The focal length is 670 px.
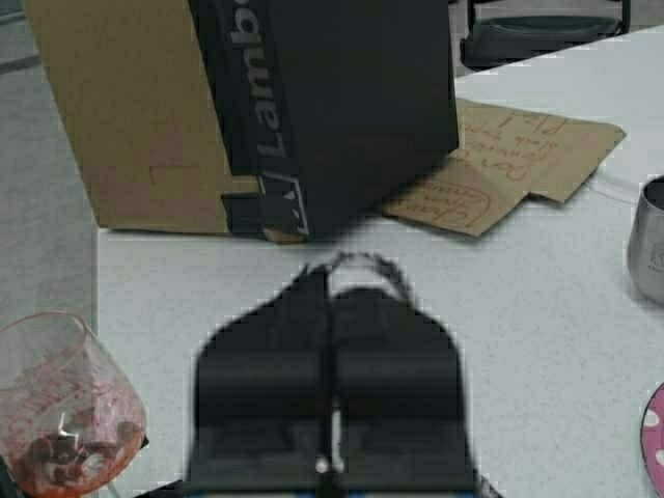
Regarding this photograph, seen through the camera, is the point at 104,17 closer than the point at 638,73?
Yes

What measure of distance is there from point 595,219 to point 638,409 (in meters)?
0.260

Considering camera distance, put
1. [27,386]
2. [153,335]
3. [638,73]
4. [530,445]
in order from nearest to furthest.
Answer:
[27,386] → [530,445] → [153,335] → [638,73]

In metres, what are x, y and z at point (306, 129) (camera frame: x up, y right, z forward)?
(0.102, -0.058, 0.648)

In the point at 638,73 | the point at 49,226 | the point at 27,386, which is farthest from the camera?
the point at 49,226

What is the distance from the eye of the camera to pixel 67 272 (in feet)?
7.283

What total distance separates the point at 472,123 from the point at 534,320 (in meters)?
0.382

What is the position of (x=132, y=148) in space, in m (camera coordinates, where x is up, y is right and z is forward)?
(0.095, -0.263, 0.743)

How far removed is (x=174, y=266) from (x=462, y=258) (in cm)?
32.3

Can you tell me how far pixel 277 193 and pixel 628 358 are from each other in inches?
14.72

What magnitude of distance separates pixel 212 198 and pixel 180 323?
0.151 meters

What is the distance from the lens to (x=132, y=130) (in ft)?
2.398

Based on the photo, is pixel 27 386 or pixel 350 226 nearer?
pixel 27 386

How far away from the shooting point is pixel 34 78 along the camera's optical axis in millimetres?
3945

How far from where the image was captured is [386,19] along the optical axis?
688 millimetres

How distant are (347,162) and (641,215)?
29.4cm

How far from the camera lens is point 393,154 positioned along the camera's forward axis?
0.751 meters

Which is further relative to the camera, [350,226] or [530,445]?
[350,226]

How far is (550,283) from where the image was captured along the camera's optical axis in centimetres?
65.1

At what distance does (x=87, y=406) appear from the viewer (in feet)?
1.146

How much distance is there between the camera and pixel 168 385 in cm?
60.1

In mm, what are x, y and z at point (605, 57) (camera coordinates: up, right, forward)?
(288, 391, 1082)

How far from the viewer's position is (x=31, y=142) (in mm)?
3164
